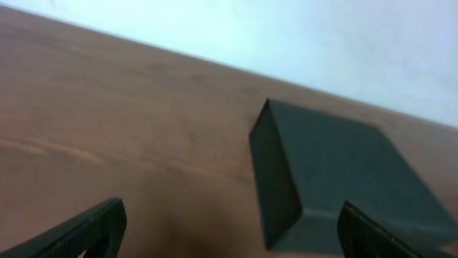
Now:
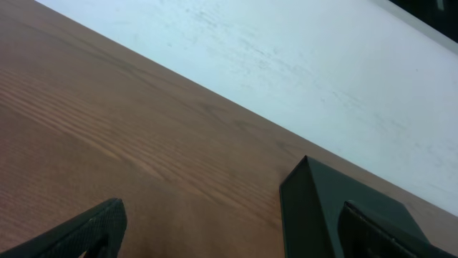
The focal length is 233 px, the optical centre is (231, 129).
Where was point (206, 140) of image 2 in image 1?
[157, 106]
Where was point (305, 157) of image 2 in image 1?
[267, 101]
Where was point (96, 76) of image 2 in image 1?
[1, 59]
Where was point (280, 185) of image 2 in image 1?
[249, 135]
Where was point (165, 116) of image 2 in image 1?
[103, 89]
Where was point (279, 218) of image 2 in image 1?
[250, 171]
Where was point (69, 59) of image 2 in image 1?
out of view
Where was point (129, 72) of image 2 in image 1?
[50, 46]
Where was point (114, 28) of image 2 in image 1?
out of view
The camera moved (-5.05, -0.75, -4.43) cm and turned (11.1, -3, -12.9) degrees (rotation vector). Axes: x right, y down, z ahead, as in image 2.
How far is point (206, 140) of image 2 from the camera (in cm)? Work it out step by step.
In image 1: (157, 106)
Lens distortion: small
Corrected for the turn = (157, 106) rotated by (-11.1, 3, 12.9) degrees = (172, 137)
Parallax in x = 172 - 206 = -34 px
Pixels from centre = 172 - 231 = -59 px
Depth = (focal length × move right - pixels from centre × move ahead) / parallax = (233 × (-5.05) - (-59) × (-4.43)) / (-34) = (-1176.65 - 261.37) / (-34) = -1438.02 / (-34) = 42.3 cm
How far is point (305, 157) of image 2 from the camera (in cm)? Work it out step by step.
In image 1: (267, 101)
Lens distortion: small
Corrected for the turn = (267, 101) rotated by (-11.1, 3, 12.9) degrees = (280, 156)
Parallax in x = 280 - 305 = -25 px
Pixels from centre = 280 - 231 = 49 px
Depth = (focal length × move right - pixels from centre × move ahead) / parallax = (233 × (-5.05) - 49 × (-4.43)) / (-25) = (-1176.65 - (-217.07)) / (-25) = -959.58 / (-25) = 38.4 cm
